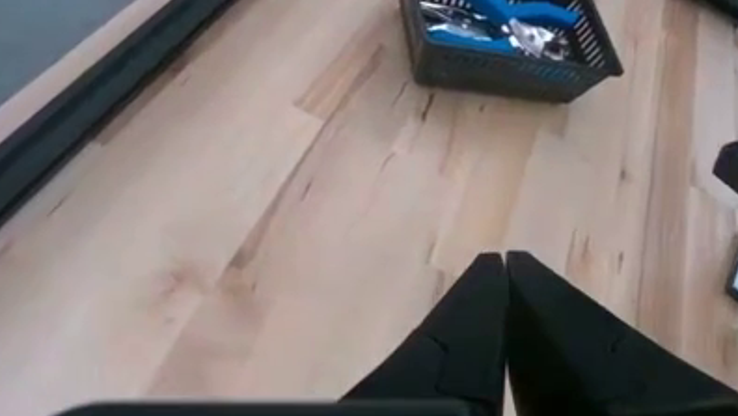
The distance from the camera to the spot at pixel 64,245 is 0.303 metres.
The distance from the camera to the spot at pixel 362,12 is 0.445 metres.
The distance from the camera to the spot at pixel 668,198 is 0.432 metres.
